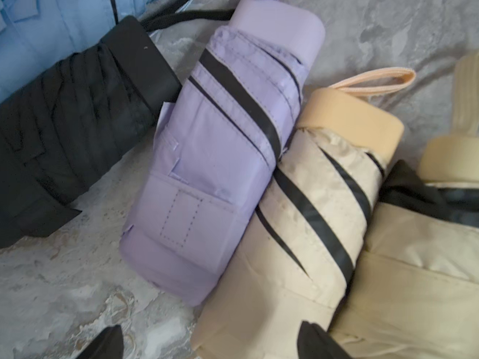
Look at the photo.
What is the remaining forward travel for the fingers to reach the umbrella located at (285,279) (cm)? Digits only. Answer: 2.4
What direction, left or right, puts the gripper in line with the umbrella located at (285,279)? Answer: right
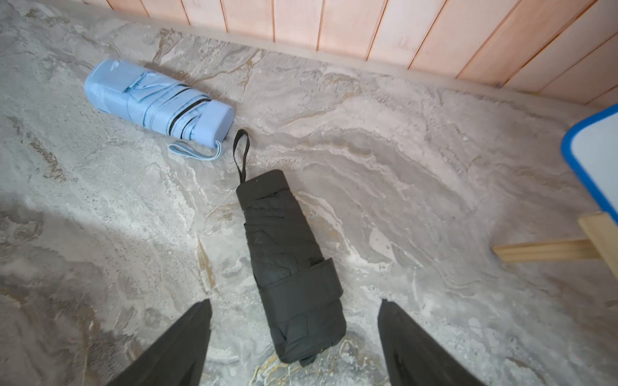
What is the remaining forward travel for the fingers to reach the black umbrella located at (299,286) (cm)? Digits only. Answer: 7.0
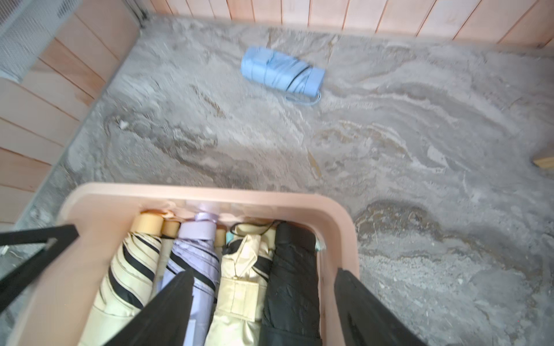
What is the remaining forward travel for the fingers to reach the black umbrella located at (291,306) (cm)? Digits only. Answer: 5.0
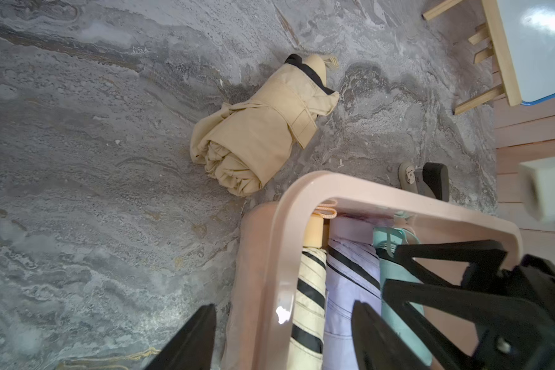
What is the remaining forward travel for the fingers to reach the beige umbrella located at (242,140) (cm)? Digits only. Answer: 11.1
